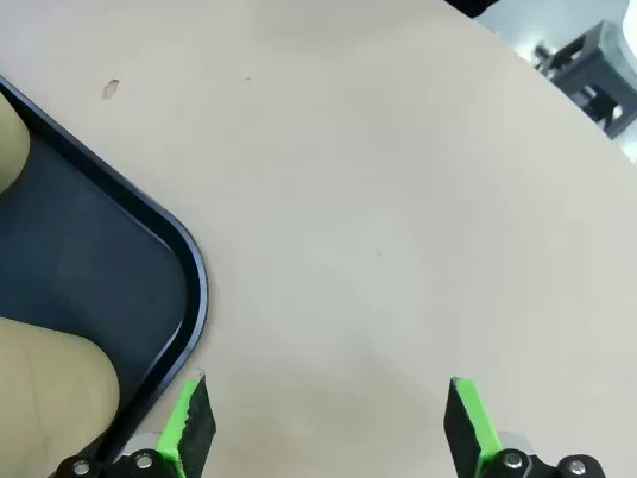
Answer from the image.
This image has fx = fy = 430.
Find the depth of the surface at (352, 44). (Unit: centimeters)
29.8cm.

Find the depth of the surface at (540, 402). (Unit: centimeters)
25.4cm.

Find the depth of the surface at (24, 461). (Unit: centimeters)
9.9cm.

Find the depth of the surface at (71, 219). (Unit: centimeters)
24.0cm.

Find the depth of the surface at (83, 70). (Unit: centimeters)
26.8cm.

Find the depth of the surface at (229, 52). (Unit: centimeters)
28.4cm.

The surface at (594, 227) is how far from the camera in centimeters?
29.2cm.

